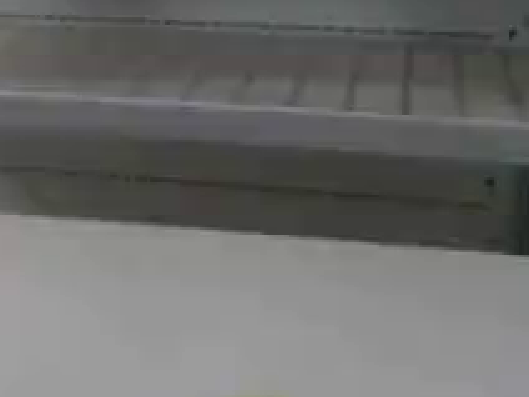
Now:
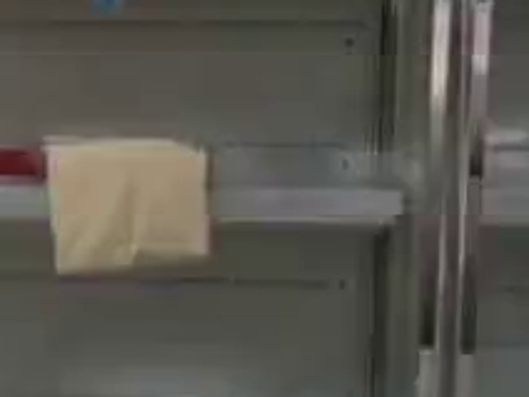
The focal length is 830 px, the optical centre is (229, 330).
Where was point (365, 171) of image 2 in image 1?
out of view
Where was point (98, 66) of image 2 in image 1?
out of view
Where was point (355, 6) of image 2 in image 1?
out of view
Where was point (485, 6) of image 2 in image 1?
out of view
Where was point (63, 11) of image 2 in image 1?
out of view
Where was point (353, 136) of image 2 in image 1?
out of view
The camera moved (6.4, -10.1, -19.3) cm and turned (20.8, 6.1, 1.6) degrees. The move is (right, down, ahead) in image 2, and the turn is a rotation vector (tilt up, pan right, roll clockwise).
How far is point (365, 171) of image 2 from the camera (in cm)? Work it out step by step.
In image 1: out of view, so can't triangulate
Depth by eye: about 133.6 cm
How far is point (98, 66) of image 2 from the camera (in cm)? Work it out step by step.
In image 1: out of view, so can't triangulate
Depth by eye: about 136.0 cm
